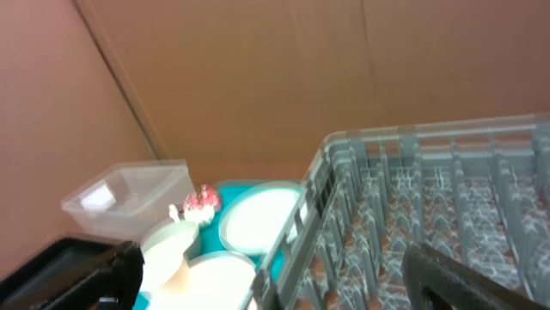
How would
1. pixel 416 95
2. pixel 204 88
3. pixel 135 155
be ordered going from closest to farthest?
pixel 416 95, pixel 204 88, pixel 135 155

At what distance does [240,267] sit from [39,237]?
0.749 meters

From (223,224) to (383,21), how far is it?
1.649ft

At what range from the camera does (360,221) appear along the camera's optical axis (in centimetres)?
46.9

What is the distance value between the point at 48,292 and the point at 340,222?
1.485ft

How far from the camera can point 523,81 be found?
47.2 centimetres

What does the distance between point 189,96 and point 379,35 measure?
1.847ft

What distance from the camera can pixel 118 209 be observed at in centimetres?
82.2

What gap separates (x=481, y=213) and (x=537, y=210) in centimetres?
6.3

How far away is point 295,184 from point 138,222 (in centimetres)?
34.7

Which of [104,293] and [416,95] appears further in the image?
[416,95]

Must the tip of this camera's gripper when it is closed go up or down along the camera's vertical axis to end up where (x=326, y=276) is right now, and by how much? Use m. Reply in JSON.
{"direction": "down", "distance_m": 0.129}

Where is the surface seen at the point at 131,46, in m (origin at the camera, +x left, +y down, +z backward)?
(0.445, -0.335, -0.871)

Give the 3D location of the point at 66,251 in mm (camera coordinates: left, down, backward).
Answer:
(506, 239, -678)

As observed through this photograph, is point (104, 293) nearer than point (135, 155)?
Yes

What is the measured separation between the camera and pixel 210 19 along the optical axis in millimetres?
688

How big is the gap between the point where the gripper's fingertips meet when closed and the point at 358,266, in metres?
0.342

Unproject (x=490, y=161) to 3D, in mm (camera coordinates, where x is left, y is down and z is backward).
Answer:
(-358, 13, -454)

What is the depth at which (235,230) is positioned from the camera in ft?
1.849

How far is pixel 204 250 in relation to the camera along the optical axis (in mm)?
540

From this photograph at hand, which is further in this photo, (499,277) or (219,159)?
(219,159)

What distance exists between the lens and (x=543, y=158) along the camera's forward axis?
421mm

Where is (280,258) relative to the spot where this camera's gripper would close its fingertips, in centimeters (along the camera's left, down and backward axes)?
(-1.1, 10.9, -28.6)

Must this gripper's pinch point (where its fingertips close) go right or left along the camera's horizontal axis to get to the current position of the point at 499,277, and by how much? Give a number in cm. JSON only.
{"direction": "right", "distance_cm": 26.4}

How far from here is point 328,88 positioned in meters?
0.634

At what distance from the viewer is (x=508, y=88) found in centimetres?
48.5

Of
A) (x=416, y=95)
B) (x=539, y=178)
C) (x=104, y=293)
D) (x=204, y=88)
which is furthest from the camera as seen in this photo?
(x=204, y=88)
